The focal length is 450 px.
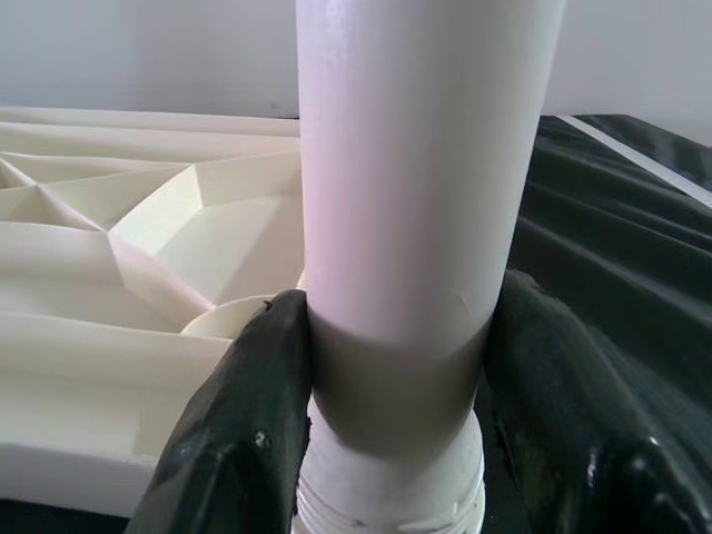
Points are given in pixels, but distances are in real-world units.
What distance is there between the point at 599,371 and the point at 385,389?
1.33 inches

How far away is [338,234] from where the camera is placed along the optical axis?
0.069 m

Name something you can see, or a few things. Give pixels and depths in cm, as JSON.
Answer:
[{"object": "white tube", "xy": [417, 200], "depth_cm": 6.3}]

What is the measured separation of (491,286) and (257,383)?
0.039m

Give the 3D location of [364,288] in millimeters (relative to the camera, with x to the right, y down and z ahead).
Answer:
(1, 4, 71)

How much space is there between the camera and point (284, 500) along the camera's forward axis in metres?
0.066

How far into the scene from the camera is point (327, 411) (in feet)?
0.282

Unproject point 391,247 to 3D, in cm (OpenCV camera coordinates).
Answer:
(0.5, -0.2, 6.6)

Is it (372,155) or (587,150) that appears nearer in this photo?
(372,155)

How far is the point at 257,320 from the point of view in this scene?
77mm

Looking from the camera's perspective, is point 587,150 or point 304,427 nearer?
point 304,427

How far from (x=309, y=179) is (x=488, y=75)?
3.0 centimetres

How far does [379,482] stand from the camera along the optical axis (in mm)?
88

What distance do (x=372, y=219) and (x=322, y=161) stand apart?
12 mm

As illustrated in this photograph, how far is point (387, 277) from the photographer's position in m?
0.069

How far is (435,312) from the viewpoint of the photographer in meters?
0.071

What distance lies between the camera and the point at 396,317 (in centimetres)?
7.1
